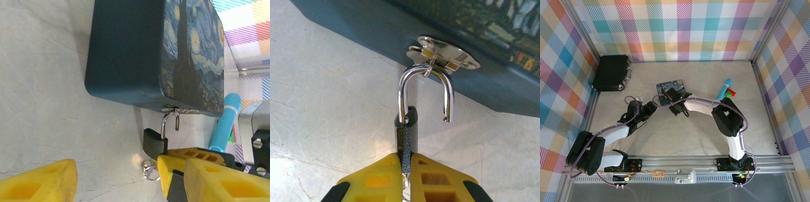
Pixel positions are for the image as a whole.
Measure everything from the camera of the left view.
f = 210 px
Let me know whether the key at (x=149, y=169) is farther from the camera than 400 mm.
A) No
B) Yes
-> A
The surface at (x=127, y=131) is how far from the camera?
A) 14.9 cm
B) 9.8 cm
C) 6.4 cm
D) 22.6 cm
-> D
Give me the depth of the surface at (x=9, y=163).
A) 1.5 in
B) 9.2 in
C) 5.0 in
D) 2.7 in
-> C
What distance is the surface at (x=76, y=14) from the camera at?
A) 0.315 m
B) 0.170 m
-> B
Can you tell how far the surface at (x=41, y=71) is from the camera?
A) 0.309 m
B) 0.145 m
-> B
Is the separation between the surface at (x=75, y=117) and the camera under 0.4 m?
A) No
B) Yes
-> B
